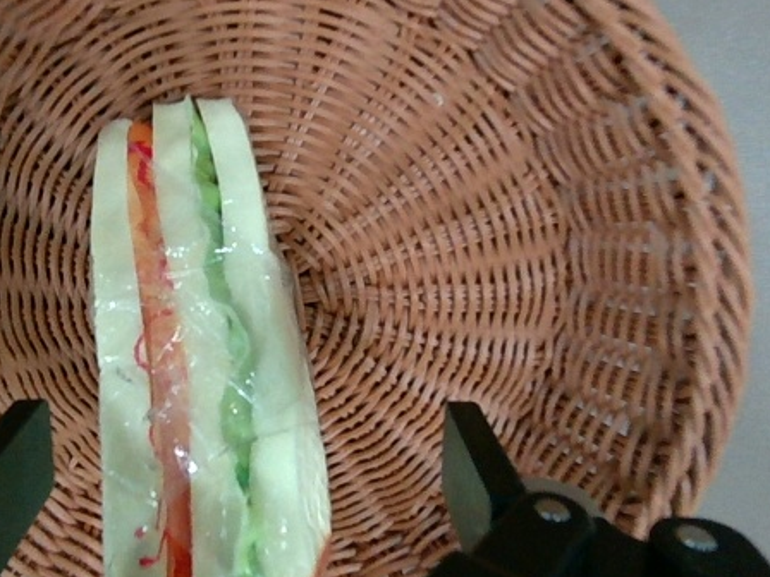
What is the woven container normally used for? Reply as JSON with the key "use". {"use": "holding or carrying items"}
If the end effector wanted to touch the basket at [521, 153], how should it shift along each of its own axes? Right: 8.7 cm, up: 5.6 cm, forward: 7.2 cm
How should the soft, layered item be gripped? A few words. Gently, without squeezing it hard.
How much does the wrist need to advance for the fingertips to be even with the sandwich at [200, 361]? ~0.5 cm
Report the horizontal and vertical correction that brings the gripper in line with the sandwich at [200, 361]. Left: 1.3 cm, up: 1.1 cm
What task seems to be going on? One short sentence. A robot gripper seems to be picking up a sandwich from a basket or placing it there.
